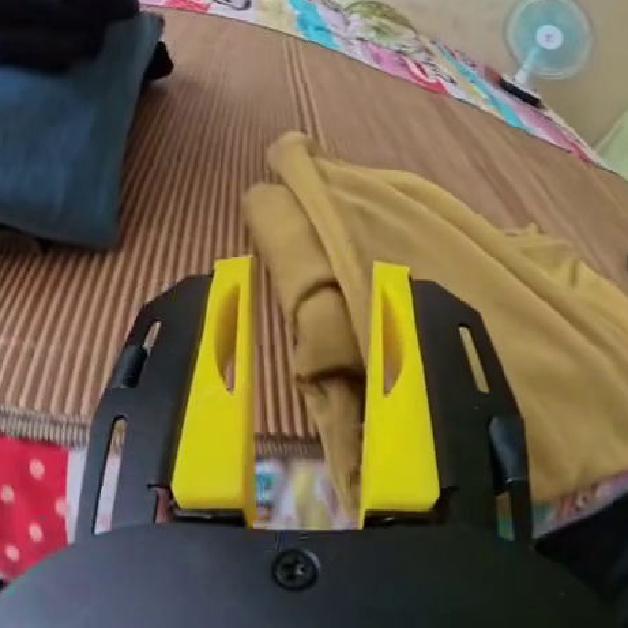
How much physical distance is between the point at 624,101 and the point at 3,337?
3.03 metres

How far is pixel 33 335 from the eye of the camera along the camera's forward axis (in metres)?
0.21

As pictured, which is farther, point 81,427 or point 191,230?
point 191,230

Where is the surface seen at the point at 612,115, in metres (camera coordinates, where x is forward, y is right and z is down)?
(1.837, 1.978, -1.247)

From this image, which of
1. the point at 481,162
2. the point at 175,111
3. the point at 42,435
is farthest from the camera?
the point at 481,162

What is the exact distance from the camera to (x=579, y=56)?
116.7 cm

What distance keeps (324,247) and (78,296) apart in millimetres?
176

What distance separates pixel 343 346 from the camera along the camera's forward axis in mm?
234

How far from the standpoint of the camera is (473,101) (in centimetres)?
101.1

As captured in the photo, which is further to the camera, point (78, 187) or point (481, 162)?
point (481, 162)

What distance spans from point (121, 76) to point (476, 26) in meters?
1.90

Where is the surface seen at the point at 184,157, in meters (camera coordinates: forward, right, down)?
(0.368, -0.137, -0.162)

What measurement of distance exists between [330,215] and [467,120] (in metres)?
0.81

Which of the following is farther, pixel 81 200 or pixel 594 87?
pixel 594 87

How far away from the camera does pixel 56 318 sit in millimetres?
223

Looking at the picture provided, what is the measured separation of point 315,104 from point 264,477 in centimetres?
56.3

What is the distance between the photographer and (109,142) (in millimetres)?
255

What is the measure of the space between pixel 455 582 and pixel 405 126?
74.1cm

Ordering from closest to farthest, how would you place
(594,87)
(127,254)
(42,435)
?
1. (42,435)
2. (127,254)
3. (594,87)

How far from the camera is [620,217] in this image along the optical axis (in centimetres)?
86.2

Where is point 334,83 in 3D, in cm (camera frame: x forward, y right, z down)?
(66.7, 4.0, -45.0)

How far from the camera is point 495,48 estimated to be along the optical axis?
1.52m

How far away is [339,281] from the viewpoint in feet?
0.79
